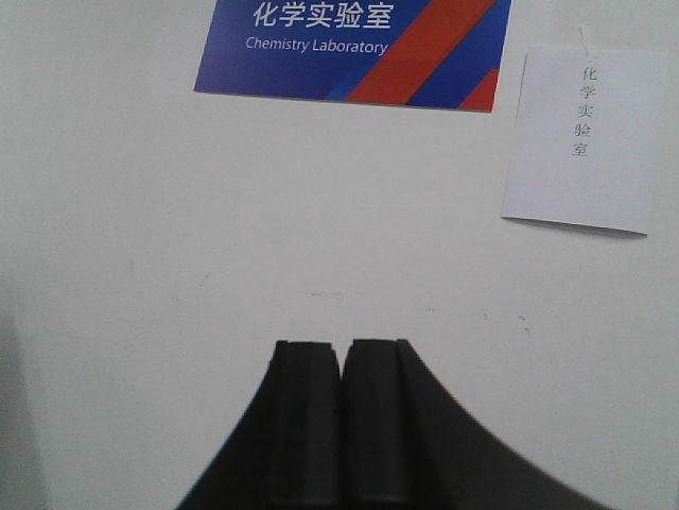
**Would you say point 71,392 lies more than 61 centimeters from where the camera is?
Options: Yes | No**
Yes

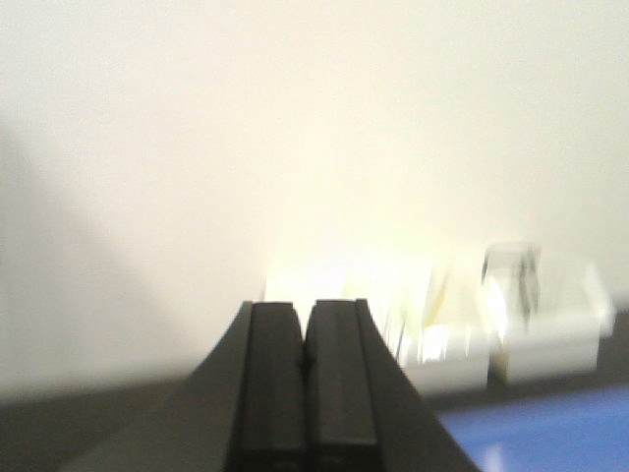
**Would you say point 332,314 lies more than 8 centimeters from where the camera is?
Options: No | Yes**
Yes

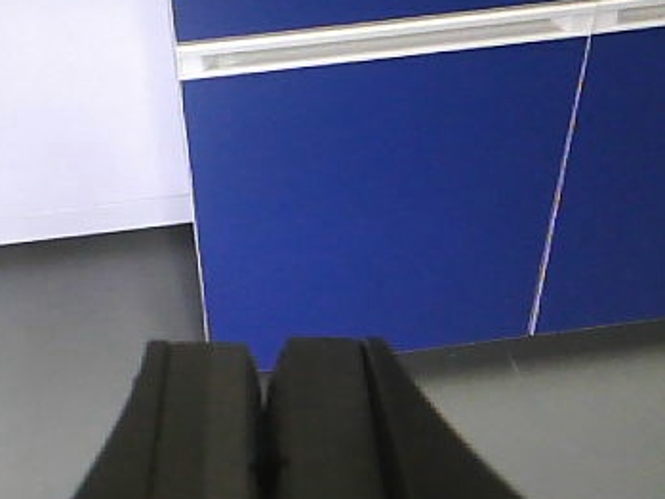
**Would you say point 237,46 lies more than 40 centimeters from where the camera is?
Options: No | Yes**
Yes

